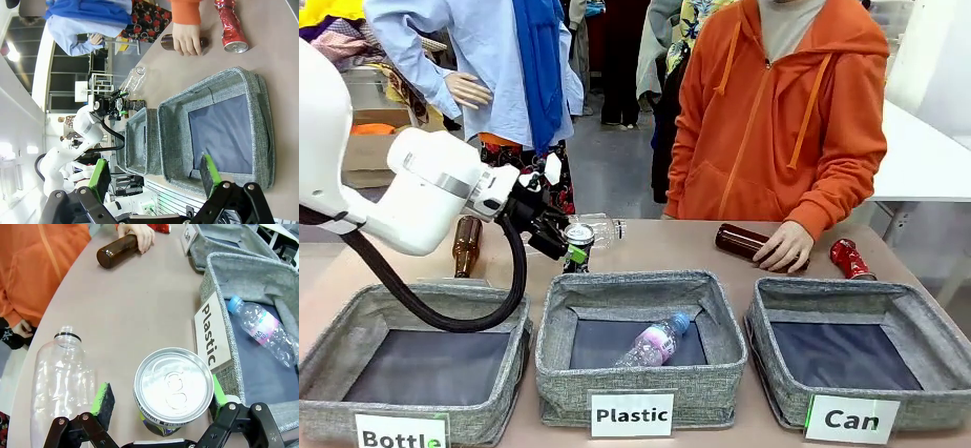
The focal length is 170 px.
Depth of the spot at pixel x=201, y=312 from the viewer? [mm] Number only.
267

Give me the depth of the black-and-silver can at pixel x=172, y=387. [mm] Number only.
106

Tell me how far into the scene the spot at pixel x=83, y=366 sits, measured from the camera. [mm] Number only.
238

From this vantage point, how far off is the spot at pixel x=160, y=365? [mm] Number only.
114

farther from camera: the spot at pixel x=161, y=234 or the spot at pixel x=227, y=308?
spot at pixel x=161, y=234

